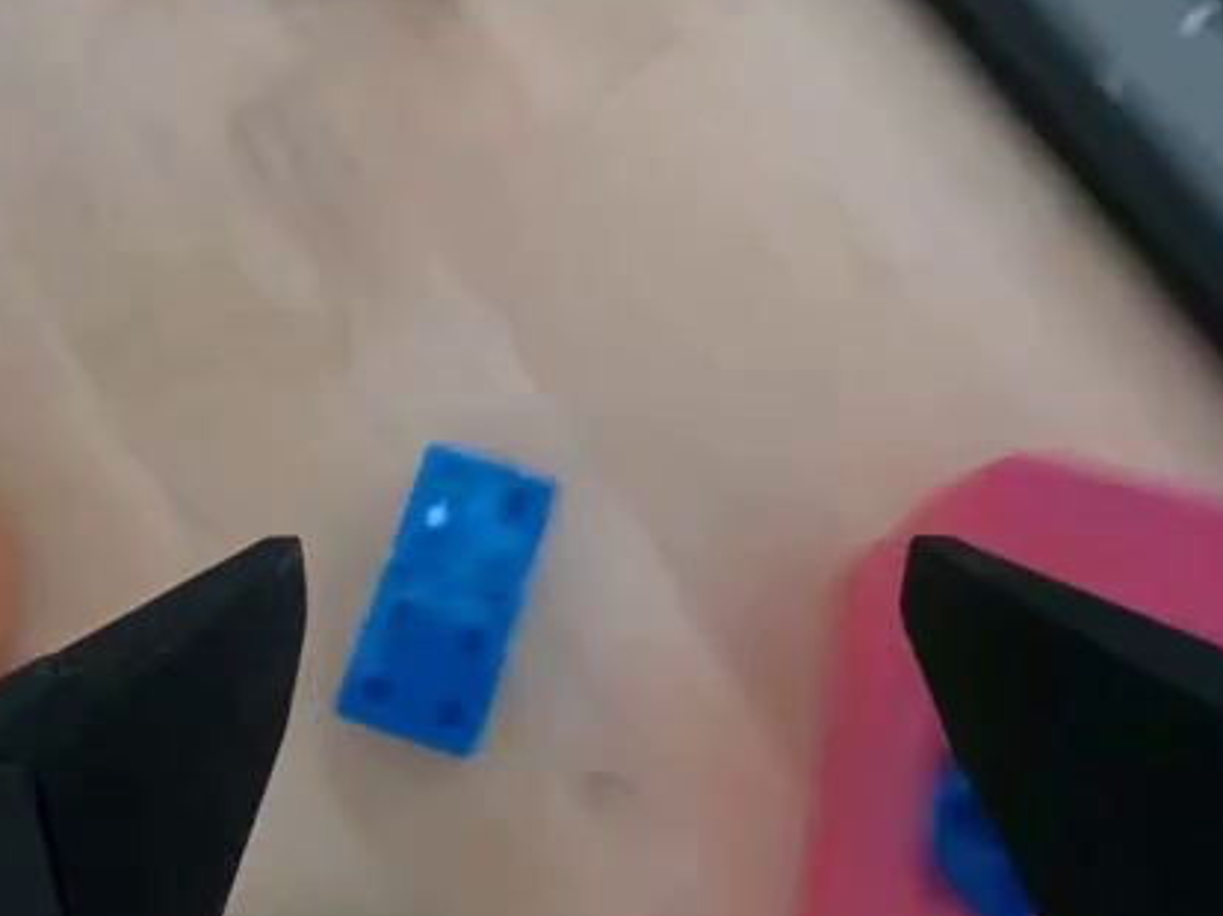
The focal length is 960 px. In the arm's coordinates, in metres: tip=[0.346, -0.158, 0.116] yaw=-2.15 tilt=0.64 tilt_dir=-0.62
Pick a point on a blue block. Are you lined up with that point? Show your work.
Blue block: at (453, 586)
Going straight down, the gripper lands at: (543, 627)
Error right in the picture ≈ -0.021 m
Error up in the picture ≈ 0.008 m
Picture right, in the arm's axes = (cos(yaw), sin(yaw)) = (cos(-2.15), sin(-2.15)) = (-0.547, -0.837)
Picture up, in the arm's axes = (-sin(yaw), cos(yaw)) = (0.837, -0.547)
Move = error right × picture right + error up × picture up = -0.021 × (-0.547, -0.837) + 0.008 × (0.837, -0.547) = (0.018, 0.013) m
New position = tip + move = (0.346, -0.158) + (0.018, 0.013) = (0.364, -0.145) m
Distance to move = √(0.018² + 0.013²) = 0.022 m
Lined up (within 0.02 m)? 0.022 ≥ 0.02, so no
